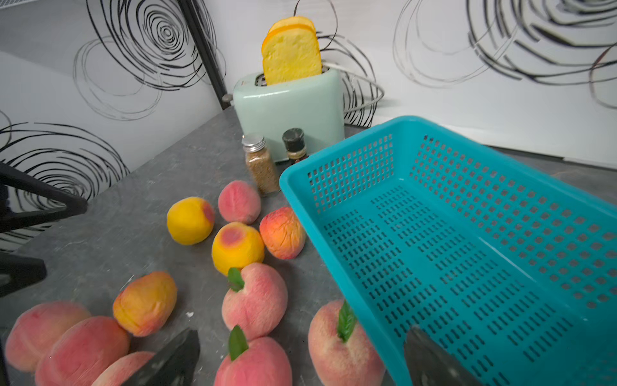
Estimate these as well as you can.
From the pink peach at 61,318, is the gripper toward the left or right edge of the image? Return JSON.
Answer:
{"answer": "right"}
Going by the image alone, is the jar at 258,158 on the right or the left of the teal basket at 459,245? Return JSON.
Answer:
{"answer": "left"}
Compared to the teal basket at 459,245, is the toaster more to the left or to the right in this photo? Return JSON.
Answer:
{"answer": "left"}
With the camera as the reference point, is the pink peach at 61,318 closer or farther than the toaster? Return JSON.
Answer:
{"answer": "closer"}
In which vertical direction within the image would the gripper move away from the pink peach at 61,318? Return JSON.
Answer:
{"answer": "up"}
With respect to the yellow peach at 144,304, is the jar on the right or the left as seen in the photo? Return JSON.
Answer:
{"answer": "right"}
